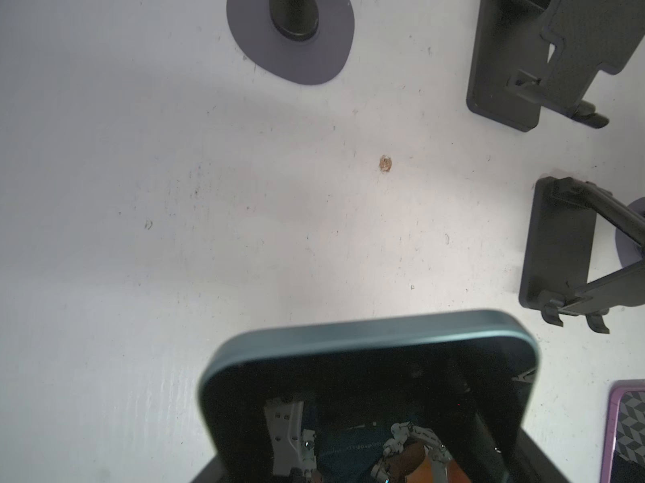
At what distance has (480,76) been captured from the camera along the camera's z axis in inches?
8.62

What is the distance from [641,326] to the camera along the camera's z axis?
0.763 ft

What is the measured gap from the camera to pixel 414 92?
21.8 cm

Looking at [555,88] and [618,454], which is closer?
[555,88]

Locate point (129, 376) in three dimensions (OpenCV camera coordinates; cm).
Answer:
(-11.9, 8.1, 19.0)

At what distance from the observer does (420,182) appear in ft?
0.70

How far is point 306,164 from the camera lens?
20.7cm

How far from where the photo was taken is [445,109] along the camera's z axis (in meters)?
0.22

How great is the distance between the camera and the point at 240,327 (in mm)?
197

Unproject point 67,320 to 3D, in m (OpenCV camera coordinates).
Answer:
(-0.148, 0.046, 0.189)

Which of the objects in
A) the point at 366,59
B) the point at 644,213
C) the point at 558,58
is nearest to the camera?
the point at 558,58

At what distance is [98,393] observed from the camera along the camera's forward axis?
0.19 m

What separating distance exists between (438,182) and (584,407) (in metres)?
0.26

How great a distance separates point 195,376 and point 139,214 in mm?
104

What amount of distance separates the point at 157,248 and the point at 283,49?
0.15 meters

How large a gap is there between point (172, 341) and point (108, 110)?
0.14 m

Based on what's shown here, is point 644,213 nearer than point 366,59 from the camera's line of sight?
No
